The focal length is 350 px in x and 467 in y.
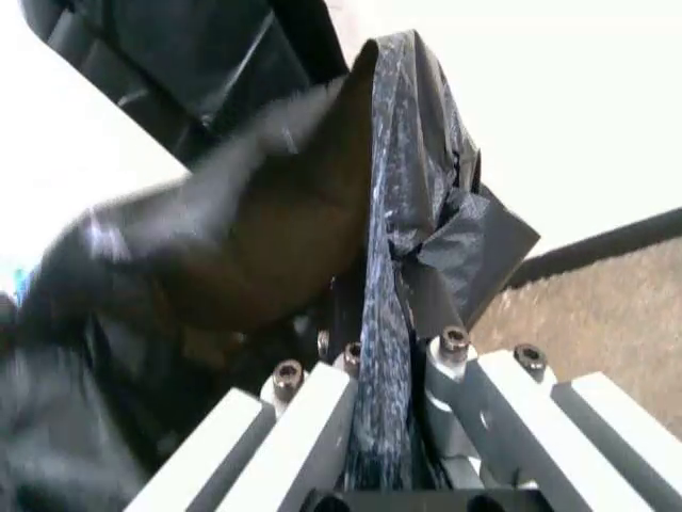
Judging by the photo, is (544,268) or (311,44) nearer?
(311,44)

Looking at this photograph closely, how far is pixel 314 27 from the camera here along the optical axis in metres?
0.292

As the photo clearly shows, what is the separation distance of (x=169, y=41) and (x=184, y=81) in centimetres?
2.8

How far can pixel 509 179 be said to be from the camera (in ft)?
1.646

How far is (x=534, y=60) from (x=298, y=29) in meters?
0.284

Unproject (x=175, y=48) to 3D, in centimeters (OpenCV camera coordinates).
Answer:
(-13.9, -13.7, 29.6)

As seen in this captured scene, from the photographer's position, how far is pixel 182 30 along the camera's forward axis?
28.8 centimetres

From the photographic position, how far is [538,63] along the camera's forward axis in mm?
401

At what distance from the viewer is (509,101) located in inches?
16.96

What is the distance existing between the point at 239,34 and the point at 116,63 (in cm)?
10.8

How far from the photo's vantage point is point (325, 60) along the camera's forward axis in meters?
0.311

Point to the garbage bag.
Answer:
(388, 277)

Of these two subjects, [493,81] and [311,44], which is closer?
[311,44]

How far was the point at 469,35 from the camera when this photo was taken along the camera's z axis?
0.384m

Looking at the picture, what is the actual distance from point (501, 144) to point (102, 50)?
0.457 meters

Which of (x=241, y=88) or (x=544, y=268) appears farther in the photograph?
(x=544, y=268)

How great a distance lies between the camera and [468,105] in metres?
0.433

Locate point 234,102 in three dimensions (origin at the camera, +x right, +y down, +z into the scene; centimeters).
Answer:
(-9.8, -11.4, 33.2)
